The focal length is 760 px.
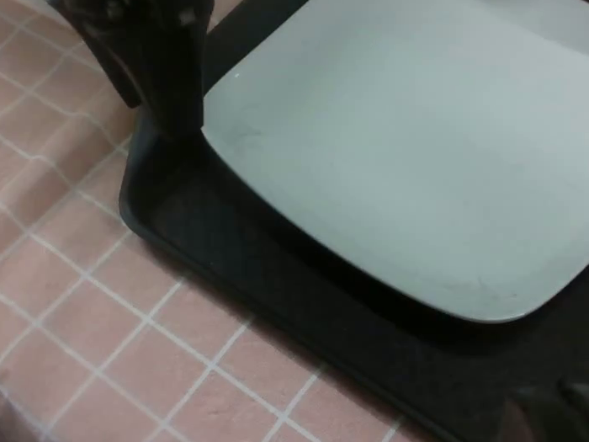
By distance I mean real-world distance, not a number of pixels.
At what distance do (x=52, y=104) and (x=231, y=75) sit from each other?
12.2 centimetres

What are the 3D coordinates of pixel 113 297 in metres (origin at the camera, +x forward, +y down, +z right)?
(0.435, 0.044, -0.104)

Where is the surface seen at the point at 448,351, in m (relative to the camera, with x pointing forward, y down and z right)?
(0.408, 0.070, 0.082)

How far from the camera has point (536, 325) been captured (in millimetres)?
415

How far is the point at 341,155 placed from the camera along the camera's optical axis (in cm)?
47.6

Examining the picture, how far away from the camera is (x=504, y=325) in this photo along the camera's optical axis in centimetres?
41.5

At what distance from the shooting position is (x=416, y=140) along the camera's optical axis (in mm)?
480

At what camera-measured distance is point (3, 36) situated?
546 millimetres

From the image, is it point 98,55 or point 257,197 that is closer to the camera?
point 98,55

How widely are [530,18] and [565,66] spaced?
1.69 inches

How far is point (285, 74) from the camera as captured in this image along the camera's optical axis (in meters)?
0.507

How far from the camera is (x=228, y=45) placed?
20.13 inches

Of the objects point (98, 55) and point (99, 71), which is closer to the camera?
point (98, 55)

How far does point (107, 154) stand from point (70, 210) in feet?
0.150

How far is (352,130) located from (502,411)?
19.5cm

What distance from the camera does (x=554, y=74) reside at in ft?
1.643

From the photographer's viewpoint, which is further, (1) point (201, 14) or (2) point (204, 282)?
(2) point (204, 282)

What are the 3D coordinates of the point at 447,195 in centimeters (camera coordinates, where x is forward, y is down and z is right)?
(45.7, -1.5, 9.1)

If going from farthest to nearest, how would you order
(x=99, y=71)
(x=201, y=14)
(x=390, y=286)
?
(x=99, y=71), (x=390, y=286), (x=201, y=14)

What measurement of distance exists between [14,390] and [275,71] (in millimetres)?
256

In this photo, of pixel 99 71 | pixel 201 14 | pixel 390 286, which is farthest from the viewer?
pixel 99 71

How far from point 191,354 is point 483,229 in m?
0.181

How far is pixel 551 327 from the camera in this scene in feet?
1.356
